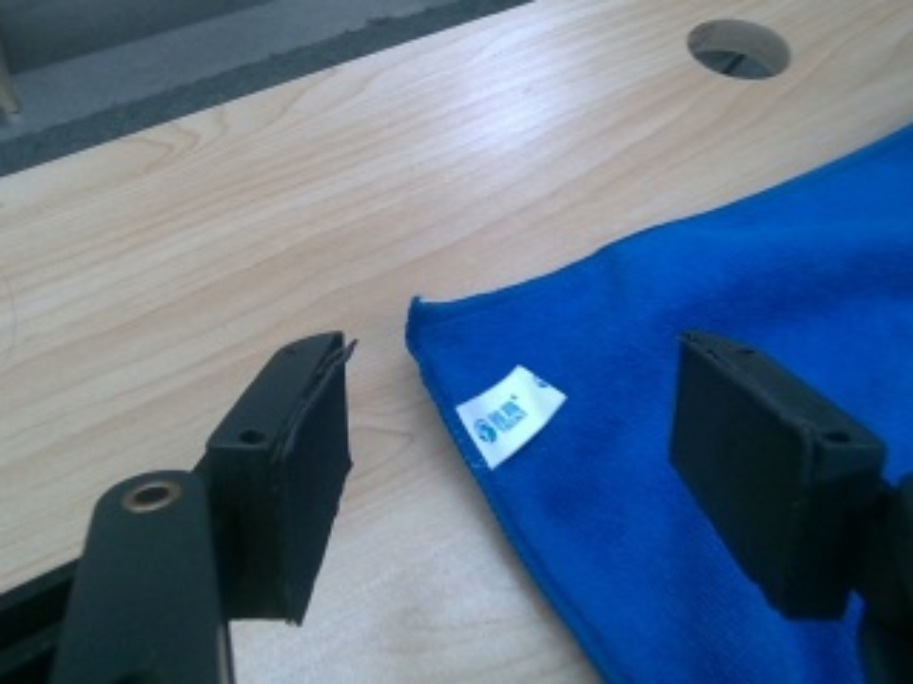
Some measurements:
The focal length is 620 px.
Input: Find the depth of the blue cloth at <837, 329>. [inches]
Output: The camera sees the blue cloth at <837, 329> at a depth of 8.2 in.
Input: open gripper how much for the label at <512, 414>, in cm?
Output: The real width of the label at <512, 414> is roughly 2.0 cm.
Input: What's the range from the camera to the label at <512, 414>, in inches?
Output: The range from the camera to the label at <512, 414> is 7.5 in.
